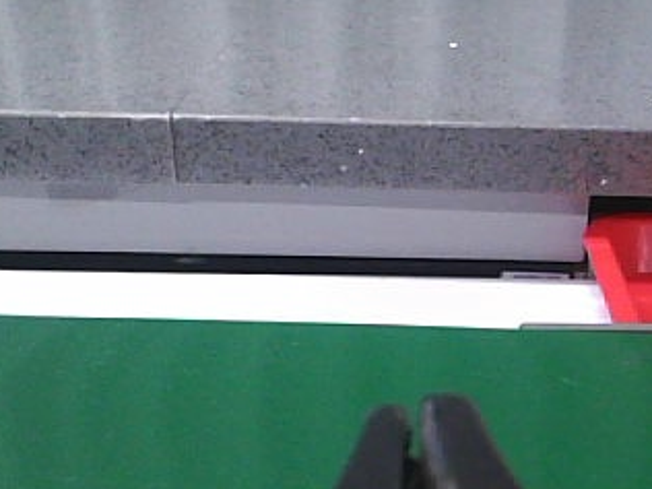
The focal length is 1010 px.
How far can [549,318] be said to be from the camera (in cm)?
51.3

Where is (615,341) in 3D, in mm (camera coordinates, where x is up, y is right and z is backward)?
(-36, 106, -364)

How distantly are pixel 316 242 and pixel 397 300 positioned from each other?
6.1cm

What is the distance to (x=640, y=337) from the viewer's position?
1.199ft

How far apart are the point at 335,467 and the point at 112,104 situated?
29.9 centimetres

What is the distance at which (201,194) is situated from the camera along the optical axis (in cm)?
56.0

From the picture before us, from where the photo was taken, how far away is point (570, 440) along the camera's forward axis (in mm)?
315

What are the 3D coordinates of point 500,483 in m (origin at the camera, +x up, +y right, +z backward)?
(-0.022, 0.016, -0.092)

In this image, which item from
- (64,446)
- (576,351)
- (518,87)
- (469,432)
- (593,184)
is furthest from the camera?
(518,87)

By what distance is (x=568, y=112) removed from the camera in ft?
1.719

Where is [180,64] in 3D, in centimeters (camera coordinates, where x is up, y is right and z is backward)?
(10.8, -8.7, -61.5)

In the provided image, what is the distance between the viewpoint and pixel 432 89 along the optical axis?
1.843 feet

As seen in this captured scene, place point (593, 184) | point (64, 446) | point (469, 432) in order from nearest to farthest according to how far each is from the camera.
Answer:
point (469, 432), point (64, 446), point (593, 184)

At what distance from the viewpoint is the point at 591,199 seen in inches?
20.86

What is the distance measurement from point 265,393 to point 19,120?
10.34 inches

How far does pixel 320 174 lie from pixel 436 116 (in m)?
0.068

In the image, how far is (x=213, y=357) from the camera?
36.7 cm

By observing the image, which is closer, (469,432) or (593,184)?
(469,432)

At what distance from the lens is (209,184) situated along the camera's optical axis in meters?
0.554

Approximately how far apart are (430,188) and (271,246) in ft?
0.333

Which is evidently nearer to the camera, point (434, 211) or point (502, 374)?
point (502, 374)

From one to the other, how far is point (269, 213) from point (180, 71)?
0.108m

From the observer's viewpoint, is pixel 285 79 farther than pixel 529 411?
Yes
